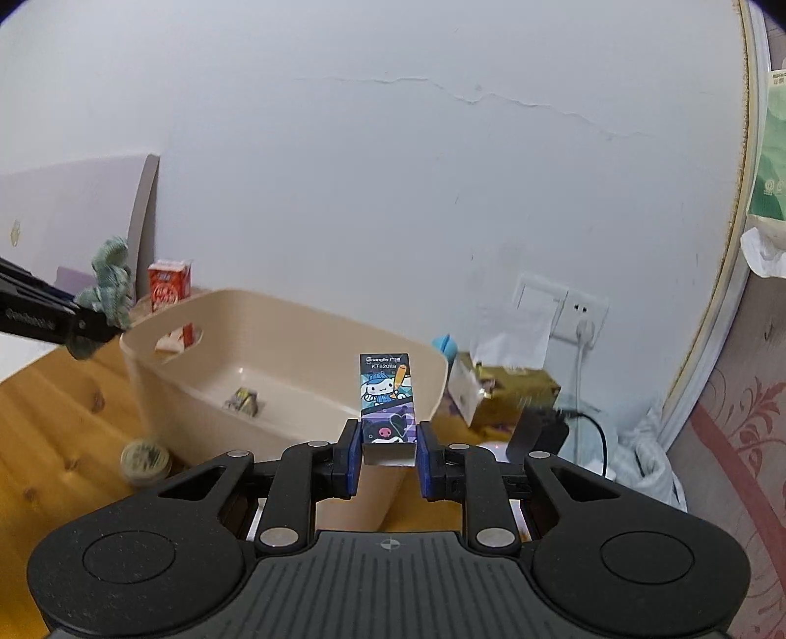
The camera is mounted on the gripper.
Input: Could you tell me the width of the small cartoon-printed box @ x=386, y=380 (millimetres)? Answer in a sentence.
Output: From the image, the width of the small cartoon-printed box @ x=386, y=380 is estimated at 20 mm.
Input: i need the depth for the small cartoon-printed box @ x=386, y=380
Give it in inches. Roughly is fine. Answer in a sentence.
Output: Relative to the camera, the small cartoon-printed box @ x=386, y=380 sits at a depth of 6 in.
